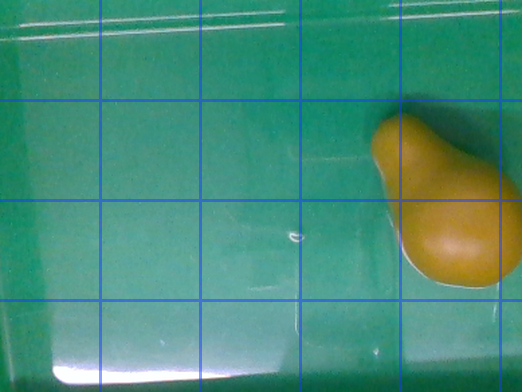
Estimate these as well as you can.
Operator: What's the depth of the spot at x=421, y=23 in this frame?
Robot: 17.0 inches from the camera.
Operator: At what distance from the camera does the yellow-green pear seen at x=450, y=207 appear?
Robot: That's 15.2 inches.
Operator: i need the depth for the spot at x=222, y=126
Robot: Looks like 17.7 inches.
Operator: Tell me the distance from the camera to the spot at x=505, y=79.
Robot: Looks like 17.1 inches.
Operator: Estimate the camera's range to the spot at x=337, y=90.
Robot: Close to 17.4 inches.
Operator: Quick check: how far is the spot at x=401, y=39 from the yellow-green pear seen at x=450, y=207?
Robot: I'd say 4.0 inches.
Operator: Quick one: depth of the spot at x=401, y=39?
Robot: 17.1 inches, roughly.
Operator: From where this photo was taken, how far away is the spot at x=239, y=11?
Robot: It's about 17.2 inches away.
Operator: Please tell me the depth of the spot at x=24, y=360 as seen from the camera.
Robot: About 18.9 inches from the camera.
